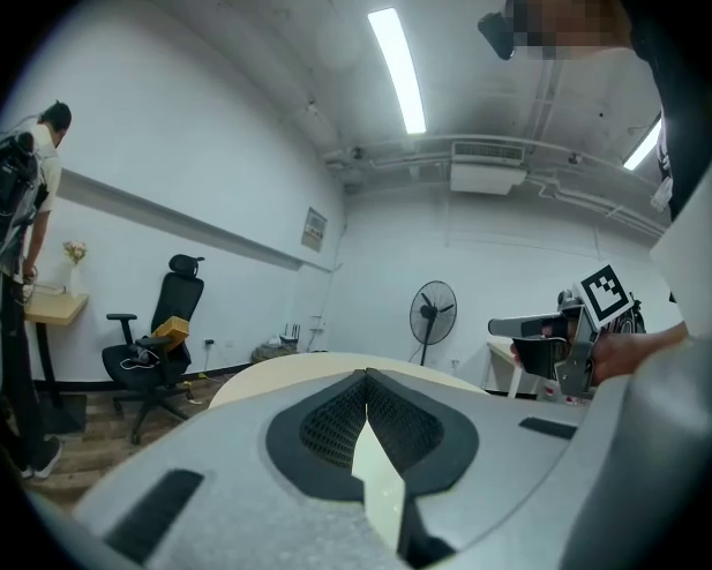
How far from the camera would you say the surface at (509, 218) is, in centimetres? Approximately 196.8 centimetres.
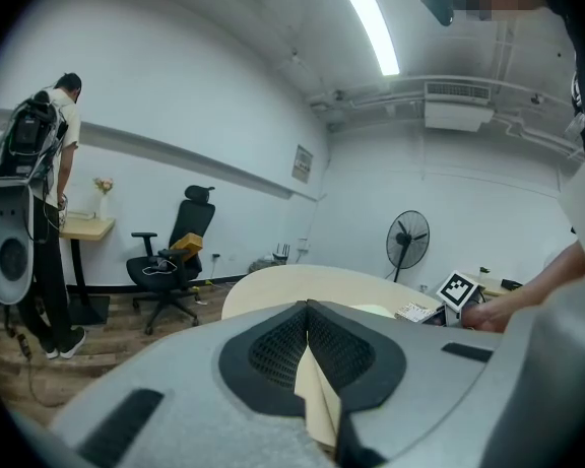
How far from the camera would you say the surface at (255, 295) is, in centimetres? Approximately 50.7 centimetres.
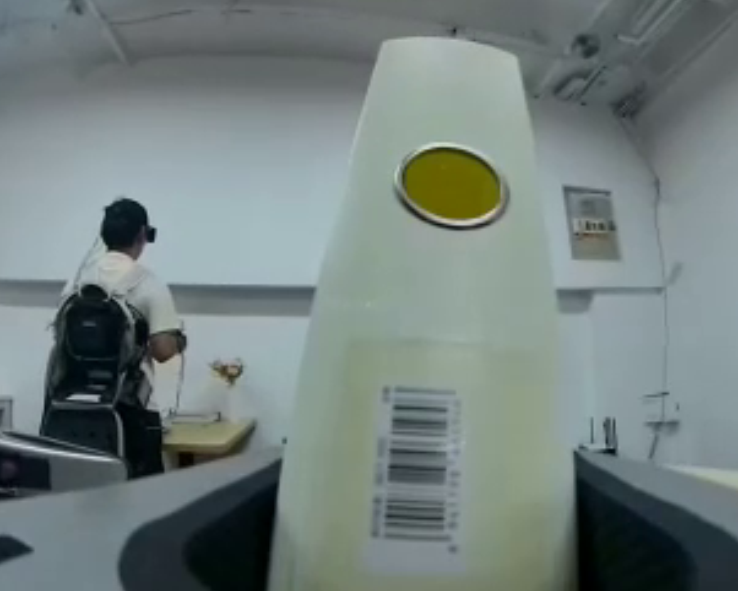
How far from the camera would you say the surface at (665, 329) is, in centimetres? Approximately 216.1 centimetres.
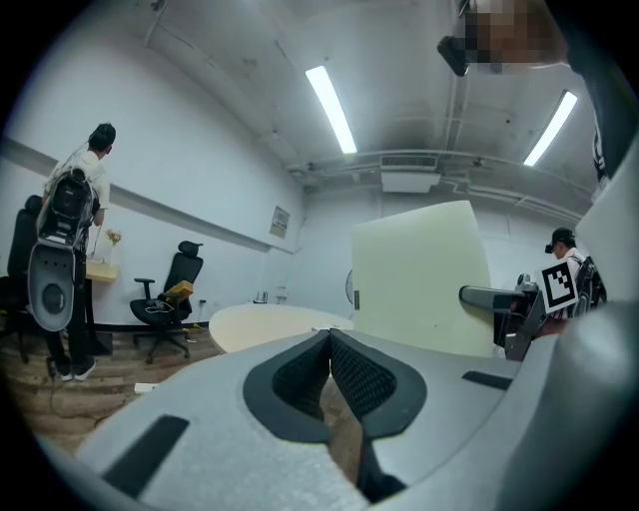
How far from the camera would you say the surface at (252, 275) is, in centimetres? Approximately 250.3 centimetres.
